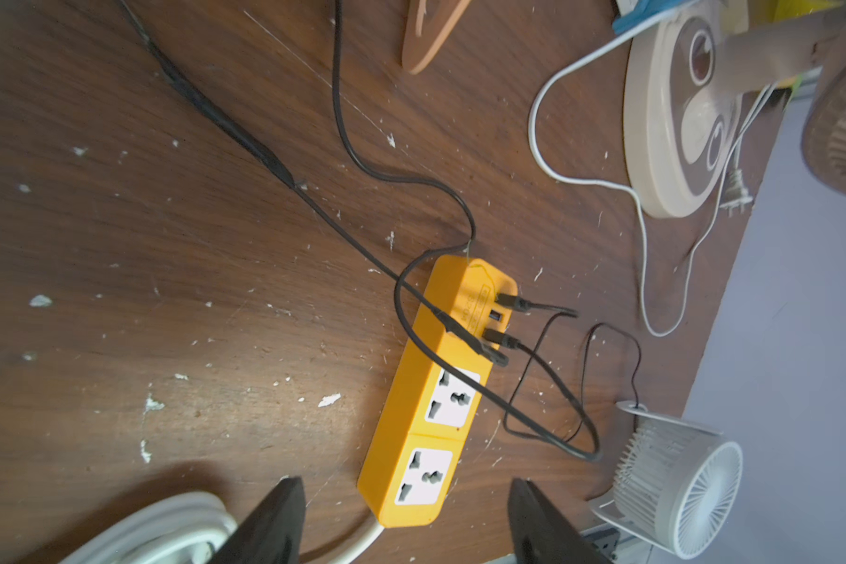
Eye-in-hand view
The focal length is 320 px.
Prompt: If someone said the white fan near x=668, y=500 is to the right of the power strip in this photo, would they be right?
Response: yes

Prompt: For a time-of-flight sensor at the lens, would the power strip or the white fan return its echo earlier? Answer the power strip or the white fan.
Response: the power strip

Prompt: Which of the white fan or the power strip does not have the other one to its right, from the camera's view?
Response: the white fan

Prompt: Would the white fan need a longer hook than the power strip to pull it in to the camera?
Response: yes

